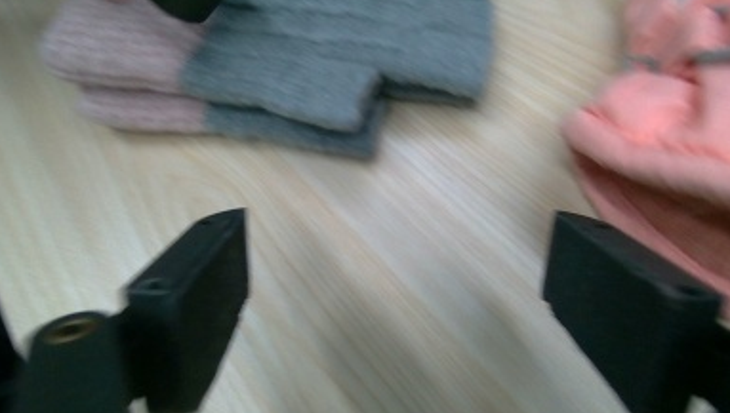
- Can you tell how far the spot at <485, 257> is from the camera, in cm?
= 13.1
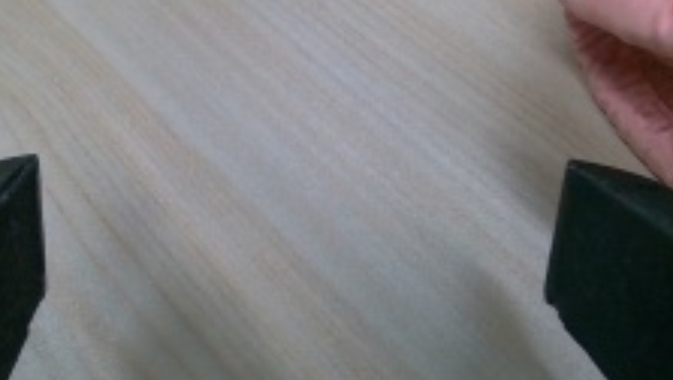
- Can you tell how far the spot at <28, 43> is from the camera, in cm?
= 13.7
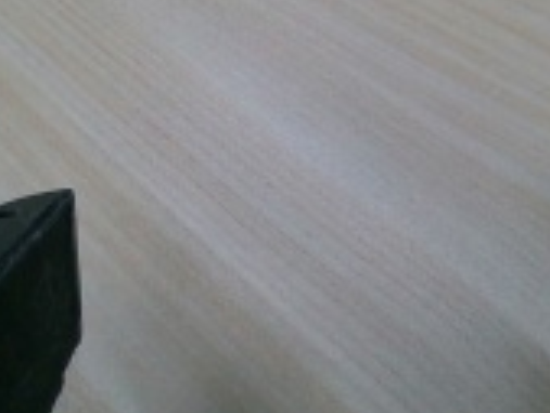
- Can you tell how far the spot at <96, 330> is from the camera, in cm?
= 12.9
